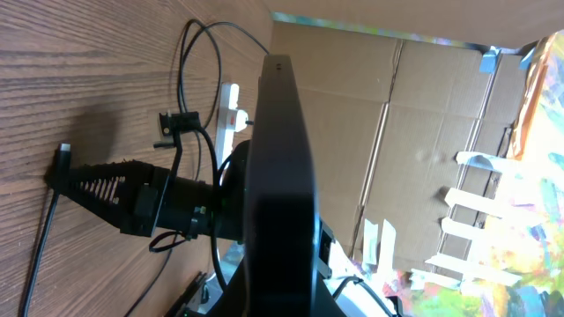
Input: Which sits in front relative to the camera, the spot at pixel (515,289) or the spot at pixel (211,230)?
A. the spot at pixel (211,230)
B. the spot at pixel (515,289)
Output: A
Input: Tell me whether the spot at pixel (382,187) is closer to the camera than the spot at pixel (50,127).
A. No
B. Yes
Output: A
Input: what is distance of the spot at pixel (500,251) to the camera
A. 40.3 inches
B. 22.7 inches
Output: A
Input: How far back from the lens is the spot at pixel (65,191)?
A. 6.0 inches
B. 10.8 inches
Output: B
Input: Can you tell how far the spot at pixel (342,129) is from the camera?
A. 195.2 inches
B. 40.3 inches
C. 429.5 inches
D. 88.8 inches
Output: B
